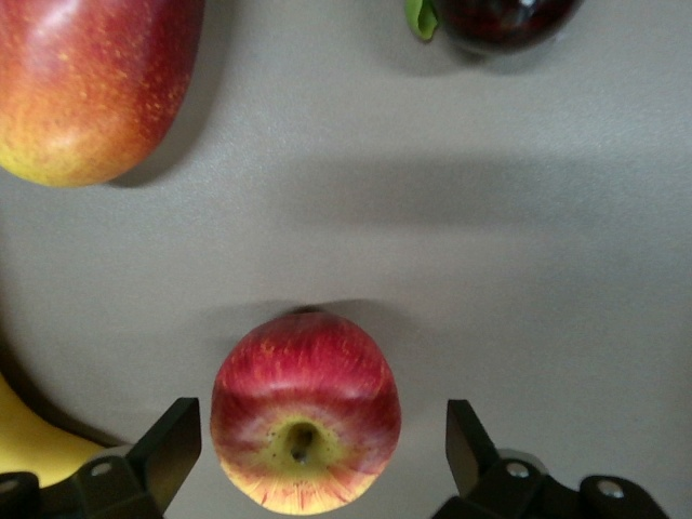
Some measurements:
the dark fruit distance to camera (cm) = 14
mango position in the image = x=92, y=81
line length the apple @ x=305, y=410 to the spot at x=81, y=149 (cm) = 12
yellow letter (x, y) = No yellow letter visible
